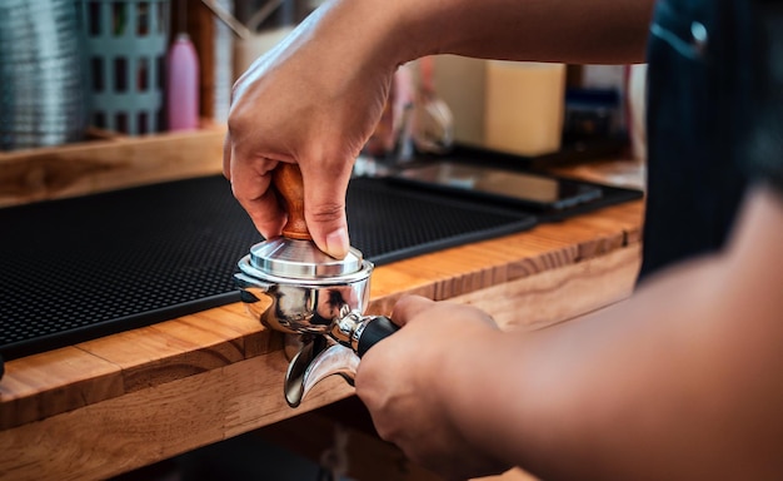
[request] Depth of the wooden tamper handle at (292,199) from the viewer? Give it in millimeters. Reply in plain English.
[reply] Looking through the camera, the wooden tamper handle at (292,199) is about 870 millimeters away.
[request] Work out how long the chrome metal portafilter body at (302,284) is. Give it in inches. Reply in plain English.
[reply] Judging from the image, the chrome metal portafilter body at (302,284) is about 2.7 inches long.
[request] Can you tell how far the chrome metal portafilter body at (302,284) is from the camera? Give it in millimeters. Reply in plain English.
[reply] Relative to the camera, the chrome metal portafilter body at (302,284) sits at a depth of 838 millimeters.
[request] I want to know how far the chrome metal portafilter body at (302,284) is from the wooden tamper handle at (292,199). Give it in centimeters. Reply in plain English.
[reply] The straight-line distance between the chrome metal portafilter body at (302,284) and the wooden tamper handle at (292,199) is 5.5 centimeters.
